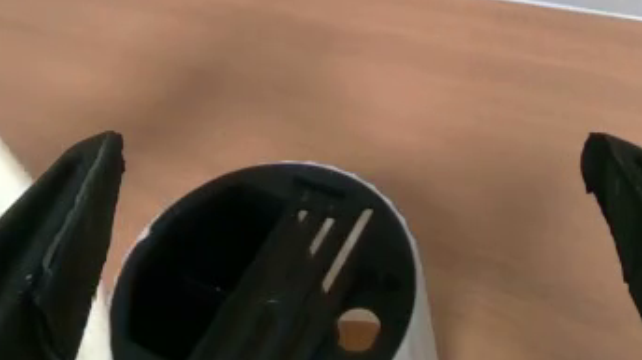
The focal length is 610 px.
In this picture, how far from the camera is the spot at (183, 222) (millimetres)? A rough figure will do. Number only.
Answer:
317
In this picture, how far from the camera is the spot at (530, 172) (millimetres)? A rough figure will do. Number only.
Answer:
543
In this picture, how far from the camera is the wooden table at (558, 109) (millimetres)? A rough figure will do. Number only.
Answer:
582
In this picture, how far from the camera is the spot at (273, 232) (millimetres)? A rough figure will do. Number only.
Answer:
300
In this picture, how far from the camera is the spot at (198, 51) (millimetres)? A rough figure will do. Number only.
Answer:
755
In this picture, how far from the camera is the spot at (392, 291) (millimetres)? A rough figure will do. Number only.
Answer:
269
